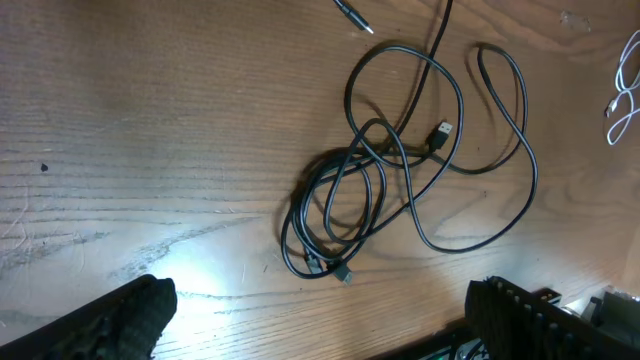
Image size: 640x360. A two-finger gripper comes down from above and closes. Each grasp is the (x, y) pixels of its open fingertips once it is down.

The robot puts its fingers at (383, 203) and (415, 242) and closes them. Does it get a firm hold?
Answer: Yes

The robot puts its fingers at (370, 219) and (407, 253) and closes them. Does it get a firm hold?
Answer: No

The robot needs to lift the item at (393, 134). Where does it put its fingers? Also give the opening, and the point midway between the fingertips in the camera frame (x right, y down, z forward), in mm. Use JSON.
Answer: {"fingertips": [[387, 173], [412, 161]], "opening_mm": 33, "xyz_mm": [77, -13, 322]}

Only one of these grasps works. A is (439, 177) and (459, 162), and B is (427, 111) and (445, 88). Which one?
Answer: B

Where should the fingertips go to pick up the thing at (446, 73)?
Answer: [[425, 119], [448, 103]]

